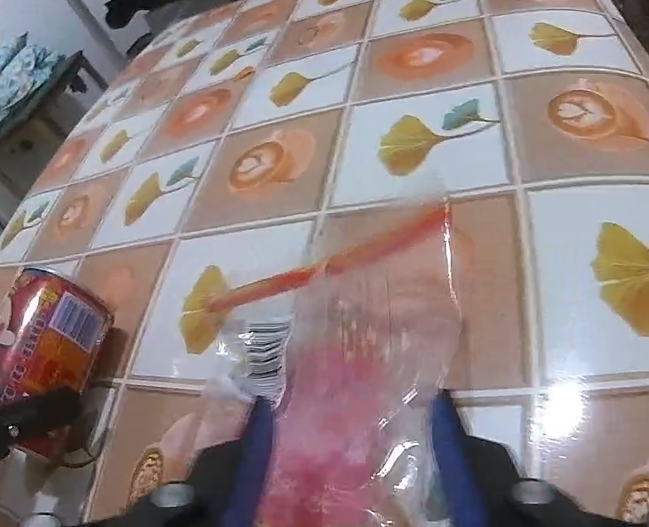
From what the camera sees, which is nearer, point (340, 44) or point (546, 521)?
point (546, 521)

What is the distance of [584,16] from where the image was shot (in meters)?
0.273

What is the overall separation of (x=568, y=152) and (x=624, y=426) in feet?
0.447

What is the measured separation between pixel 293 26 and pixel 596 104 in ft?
1.056

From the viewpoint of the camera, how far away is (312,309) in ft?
0.670

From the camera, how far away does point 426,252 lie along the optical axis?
0.658 feet

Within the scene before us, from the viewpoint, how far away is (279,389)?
0.184 meters

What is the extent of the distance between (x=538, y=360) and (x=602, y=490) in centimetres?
5.4

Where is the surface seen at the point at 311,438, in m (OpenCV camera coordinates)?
(-0.005, 0.065, 0.164)

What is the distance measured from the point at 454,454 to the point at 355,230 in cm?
14.9

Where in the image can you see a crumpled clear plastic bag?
[354, 385]

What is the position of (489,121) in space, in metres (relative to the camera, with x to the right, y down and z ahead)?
(0.089, -0.079, 0.235)

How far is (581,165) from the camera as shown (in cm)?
19.4

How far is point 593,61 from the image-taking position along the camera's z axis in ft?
0.776

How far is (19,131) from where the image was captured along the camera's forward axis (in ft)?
3.913

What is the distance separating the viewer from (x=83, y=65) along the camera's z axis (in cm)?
134.3

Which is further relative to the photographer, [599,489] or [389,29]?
[389,29]

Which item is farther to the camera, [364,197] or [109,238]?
[109,238]
